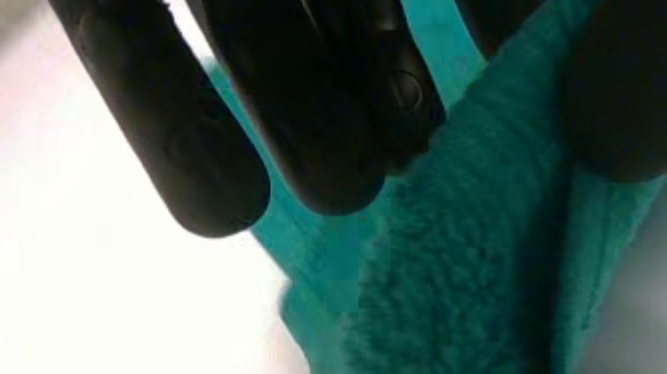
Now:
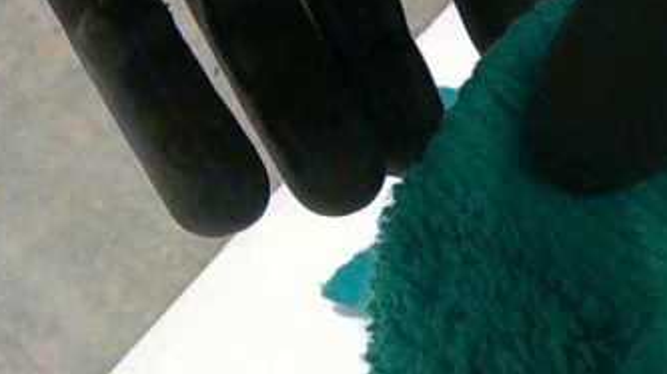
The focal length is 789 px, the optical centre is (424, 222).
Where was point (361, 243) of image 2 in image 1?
hidden
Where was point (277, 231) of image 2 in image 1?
[24, 65]
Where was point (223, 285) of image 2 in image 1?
out of view
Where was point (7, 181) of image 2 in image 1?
out of view
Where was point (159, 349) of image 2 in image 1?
out of view
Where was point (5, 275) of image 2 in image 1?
out of view
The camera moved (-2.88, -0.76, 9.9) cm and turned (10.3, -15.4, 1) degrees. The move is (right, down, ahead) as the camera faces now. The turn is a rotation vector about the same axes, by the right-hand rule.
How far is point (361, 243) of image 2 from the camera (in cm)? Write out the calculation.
Match in image 1: hidden, so can't triangulate
Depth ≈ 45.3 cm
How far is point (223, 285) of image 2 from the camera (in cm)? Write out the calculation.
Match in image 1: out of view, so can't triangulate
Depth ≈ 57.9 cm
